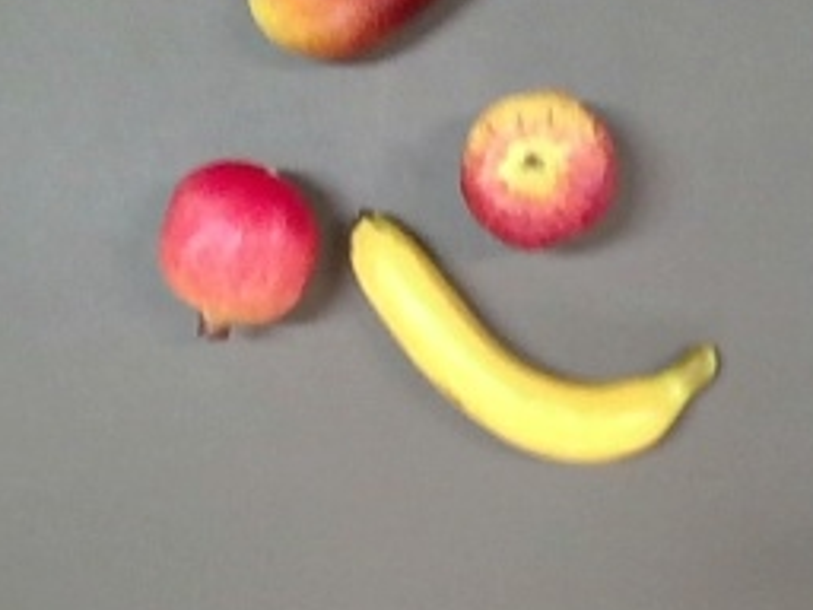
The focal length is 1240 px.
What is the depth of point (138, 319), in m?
0.658
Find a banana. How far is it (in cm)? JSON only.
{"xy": [538, 411], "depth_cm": 60.2}
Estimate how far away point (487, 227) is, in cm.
57.5
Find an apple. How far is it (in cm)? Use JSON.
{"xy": [538, 157], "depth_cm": 55.8}
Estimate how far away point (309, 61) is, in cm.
62.7
